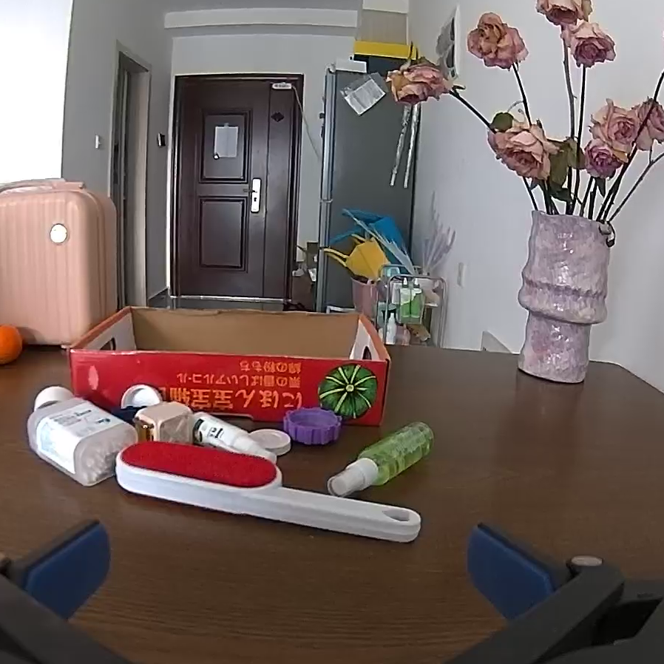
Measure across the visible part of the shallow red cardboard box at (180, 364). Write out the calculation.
Physical span: about 33.0 cm
Opposite edges: (69, 361), (388, 370)
Span in the image = sqrt((388 - 69)^2 + (370 - 361)^2) = 319 px
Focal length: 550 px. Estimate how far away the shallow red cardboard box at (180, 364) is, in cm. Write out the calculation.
Depth = focal length * physical span / span in the image = 550 * 33.0 / 319 = 56.9 cm
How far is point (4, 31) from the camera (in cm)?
239.4
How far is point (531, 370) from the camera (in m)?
0.775
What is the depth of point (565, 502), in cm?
42.9
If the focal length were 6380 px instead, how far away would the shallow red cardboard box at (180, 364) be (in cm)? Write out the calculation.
Depth = focal length * physical span / span in the image = 6380 * 33.0 / 319 = 660.0 cm
